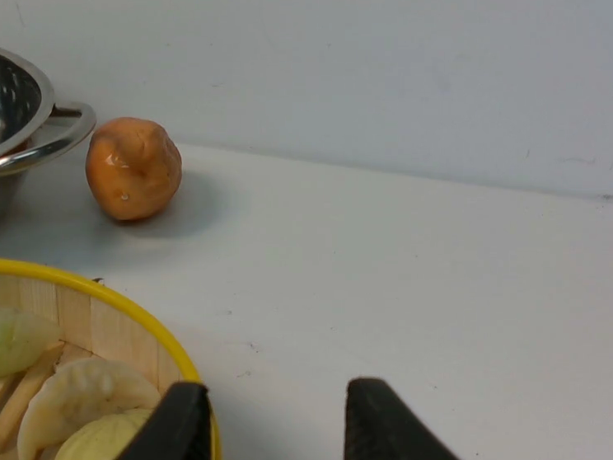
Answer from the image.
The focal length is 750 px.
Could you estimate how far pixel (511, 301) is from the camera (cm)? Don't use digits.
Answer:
forty-five centimetres
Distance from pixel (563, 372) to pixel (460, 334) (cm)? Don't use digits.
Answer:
five centimetres
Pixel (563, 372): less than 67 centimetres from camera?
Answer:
yes
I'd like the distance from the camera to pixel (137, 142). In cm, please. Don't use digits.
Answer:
forty-six centimetres
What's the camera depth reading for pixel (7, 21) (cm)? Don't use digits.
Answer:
fifty-eight centimetres
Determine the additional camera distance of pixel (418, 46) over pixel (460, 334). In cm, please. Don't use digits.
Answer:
twelve centimetres
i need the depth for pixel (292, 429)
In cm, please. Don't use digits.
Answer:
thirty-four centimetres
